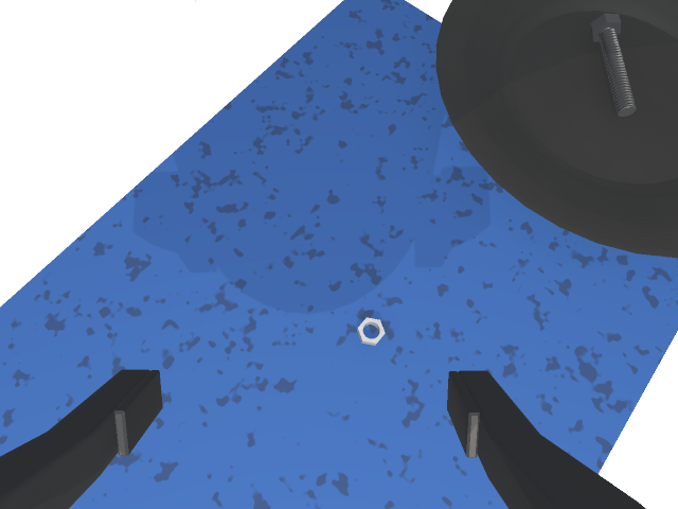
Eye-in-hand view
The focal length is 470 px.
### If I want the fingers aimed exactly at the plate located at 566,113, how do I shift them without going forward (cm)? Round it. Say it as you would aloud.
Twelve centimetres to the right / eight centimetres up.

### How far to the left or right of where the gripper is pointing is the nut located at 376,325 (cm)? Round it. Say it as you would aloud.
Two centimetres to the right.

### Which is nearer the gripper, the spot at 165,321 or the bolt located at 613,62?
The spot at 165,321.

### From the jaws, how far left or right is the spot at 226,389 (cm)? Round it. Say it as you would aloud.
Four centimetres to the left.

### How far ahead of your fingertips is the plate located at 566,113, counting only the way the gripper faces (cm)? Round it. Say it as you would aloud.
Thirteen centimetres.

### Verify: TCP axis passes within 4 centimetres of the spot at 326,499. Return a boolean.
False

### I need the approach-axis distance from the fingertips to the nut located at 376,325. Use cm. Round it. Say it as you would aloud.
Seven centimetres.

